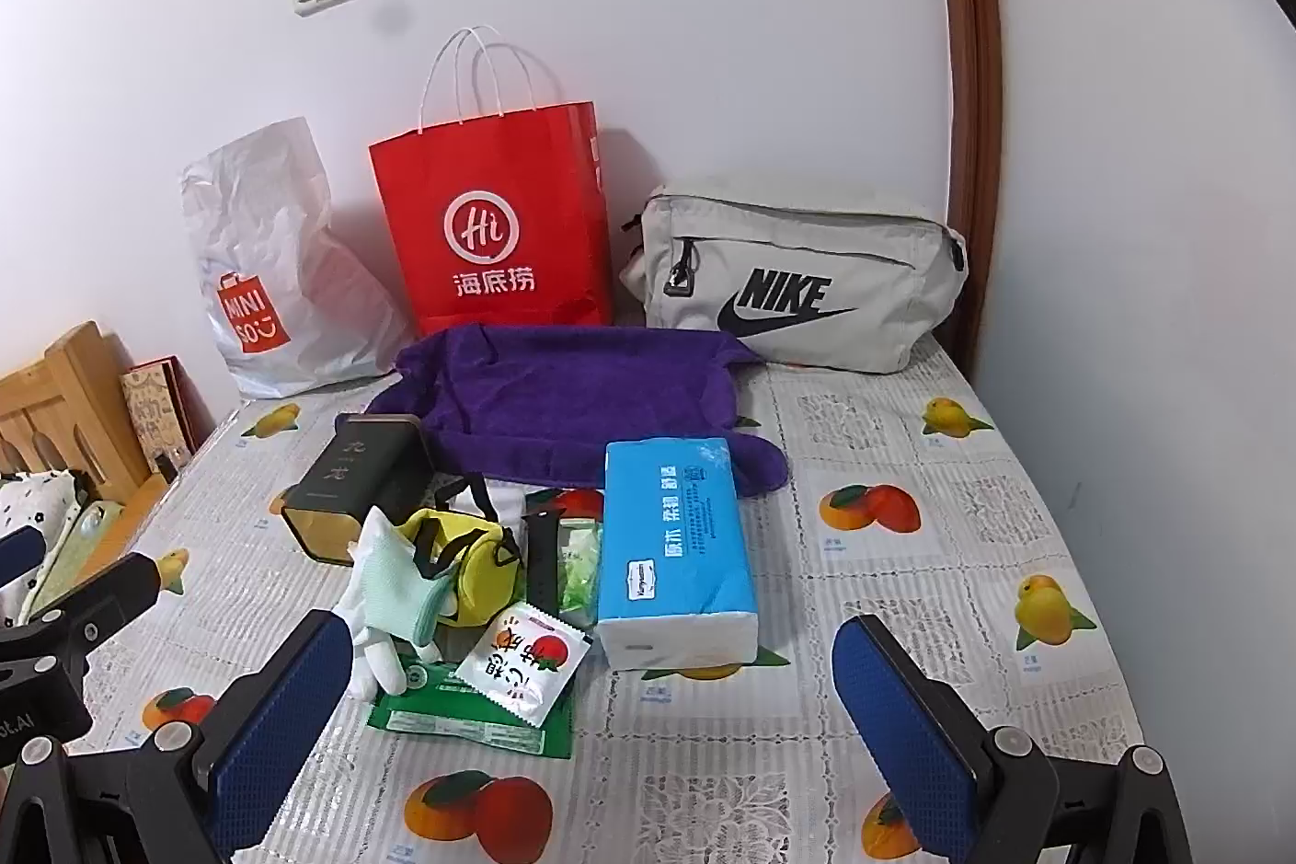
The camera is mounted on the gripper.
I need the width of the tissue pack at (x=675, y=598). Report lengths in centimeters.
8.3 cm
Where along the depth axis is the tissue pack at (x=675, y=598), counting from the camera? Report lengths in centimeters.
29.5 cm
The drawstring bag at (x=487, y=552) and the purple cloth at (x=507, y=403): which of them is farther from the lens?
the purple cloth
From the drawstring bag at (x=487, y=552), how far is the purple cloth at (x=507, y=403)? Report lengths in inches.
9.8 in
